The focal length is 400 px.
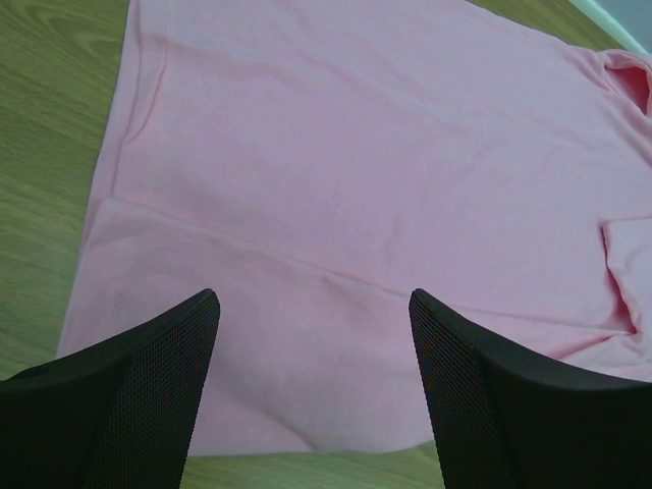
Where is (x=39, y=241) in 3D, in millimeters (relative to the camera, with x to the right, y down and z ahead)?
(-141, -4, 192)

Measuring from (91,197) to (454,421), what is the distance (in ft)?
0.656

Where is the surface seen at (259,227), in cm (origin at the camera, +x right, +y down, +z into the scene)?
(-4.1, -1.3, 23.5)

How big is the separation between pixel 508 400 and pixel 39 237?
0.705 ft

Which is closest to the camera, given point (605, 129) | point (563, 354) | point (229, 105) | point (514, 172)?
point (229, 105)

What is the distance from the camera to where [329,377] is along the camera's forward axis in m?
0.232

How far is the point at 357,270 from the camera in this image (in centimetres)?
25.4

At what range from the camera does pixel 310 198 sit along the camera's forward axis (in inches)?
9.91

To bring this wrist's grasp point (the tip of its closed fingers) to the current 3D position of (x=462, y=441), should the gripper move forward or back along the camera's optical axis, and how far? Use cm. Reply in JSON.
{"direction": "back", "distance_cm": 5.5}

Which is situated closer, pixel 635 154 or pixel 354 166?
pixel 354 166

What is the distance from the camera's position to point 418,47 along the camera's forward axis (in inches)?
12.40

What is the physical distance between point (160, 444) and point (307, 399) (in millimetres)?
134

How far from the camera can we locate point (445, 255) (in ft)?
0.927

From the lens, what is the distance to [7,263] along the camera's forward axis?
0.186m

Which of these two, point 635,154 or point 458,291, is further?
point 635,154

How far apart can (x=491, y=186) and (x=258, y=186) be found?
0.610 ft

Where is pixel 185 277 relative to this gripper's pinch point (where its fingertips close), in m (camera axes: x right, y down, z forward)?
(-0.070, -0.004, 0.064)

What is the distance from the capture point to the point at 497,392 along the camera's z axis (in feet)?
0.242

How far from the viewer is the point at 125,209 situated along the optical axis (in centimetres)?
20.8

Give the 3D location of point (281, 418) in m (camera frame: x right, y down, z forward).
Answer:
(-0.026, 0.092, 0.217)

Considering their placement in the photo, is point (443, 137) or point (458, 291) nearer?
point (458, 291)

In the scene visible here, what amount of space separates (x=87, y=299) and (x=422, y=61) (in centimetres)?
28.5

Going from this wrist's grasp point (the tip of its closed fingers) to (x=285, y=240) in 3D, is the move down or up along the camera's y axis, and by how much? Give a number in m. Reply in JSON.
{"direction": "up", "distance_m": 0.024}

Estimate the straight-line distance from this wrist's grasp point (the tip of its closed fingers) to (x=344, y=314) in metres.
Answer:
0.099

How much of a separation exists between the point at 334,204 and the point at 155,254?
4.38 inches

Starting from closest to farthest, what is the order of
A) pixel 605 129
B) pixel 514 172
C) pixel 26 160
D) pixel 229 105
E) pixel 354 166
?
1. pixel 26 160
2. pixel 229 105
3. pixel 354 166
4. pixel 514 172
5. pixel 605 129

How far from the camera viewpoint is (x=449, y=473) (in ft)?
0.341
